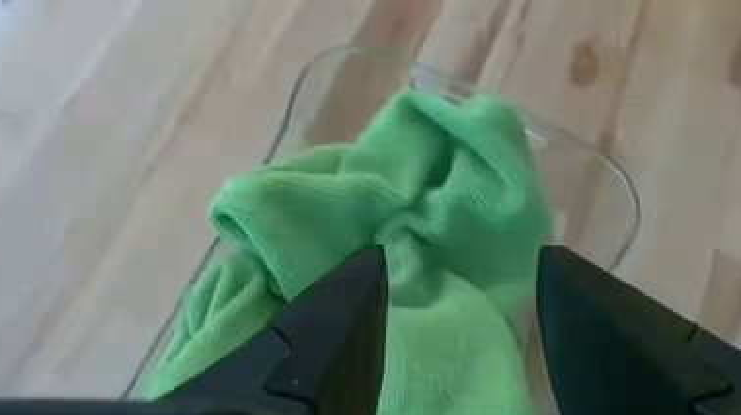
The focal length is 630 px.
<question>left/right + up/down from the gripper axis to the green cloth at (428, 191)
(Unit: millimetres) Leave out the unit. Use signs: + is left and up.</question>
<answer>[4, -55]</answer>
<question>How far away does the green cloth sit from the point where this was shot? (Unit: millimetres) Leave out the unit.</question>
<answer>294</answer>
